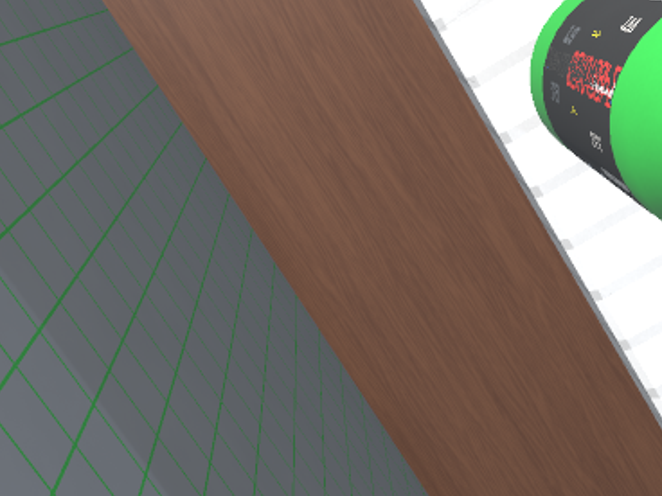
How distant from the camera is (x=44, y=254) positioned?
53.4cm

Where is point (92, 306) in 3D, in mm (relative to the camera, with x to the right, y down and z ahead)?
(-122, 30, 556)

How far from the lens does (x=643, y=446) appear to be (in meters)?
1.156

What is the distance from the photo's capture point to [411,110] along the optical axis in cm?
105.5

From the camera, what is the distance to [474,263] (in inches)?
43.22

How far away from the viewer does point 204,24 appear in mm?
1029

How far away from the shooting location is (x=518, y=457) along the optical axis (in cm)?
115.6

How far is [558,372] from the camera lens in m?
1.131

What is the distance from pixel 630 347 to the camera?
0.283 m

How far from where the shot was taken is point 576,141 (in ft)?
0.745
